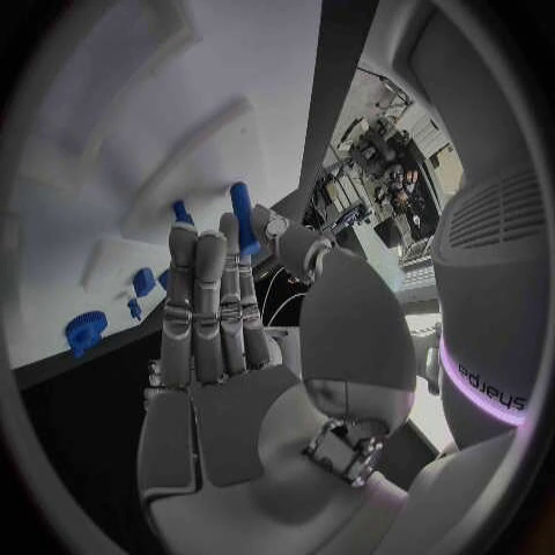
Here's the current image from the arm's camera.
Question: Next: point 394,227 or point 293,161, which is closer to the camera?
Answer: point 293,161

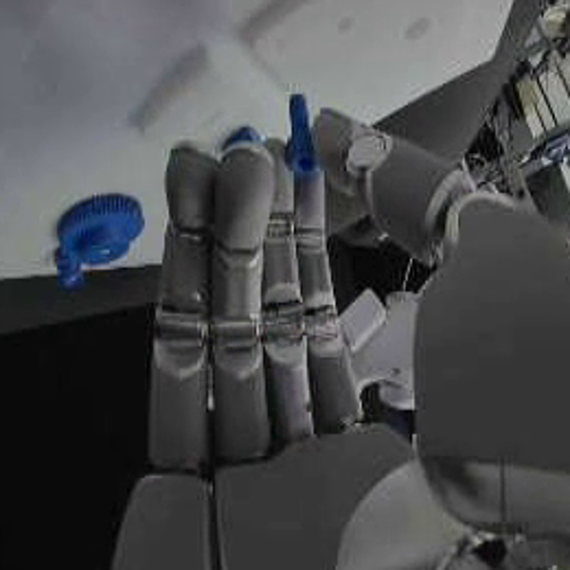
Question: Next: point 557,95 or point 115,253, which is closer to the camera?
Answer: point 115,253

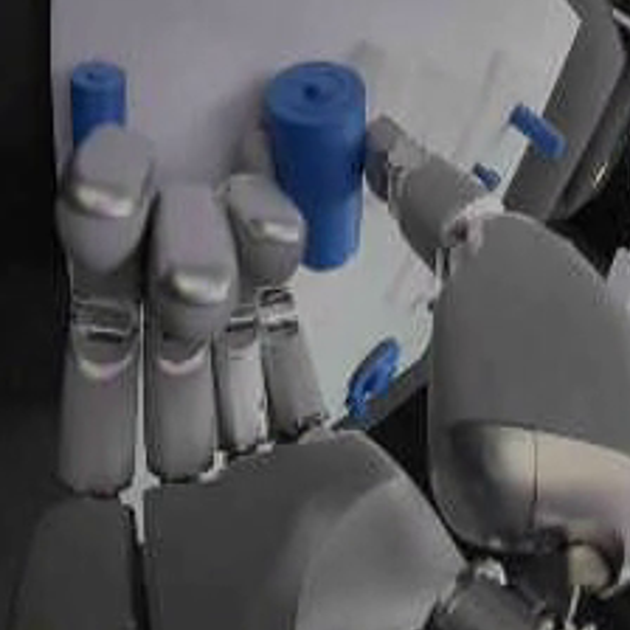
Question: Next: point 442,111 or point 291,400, which is closer to the camera?
Answer: point 291,400

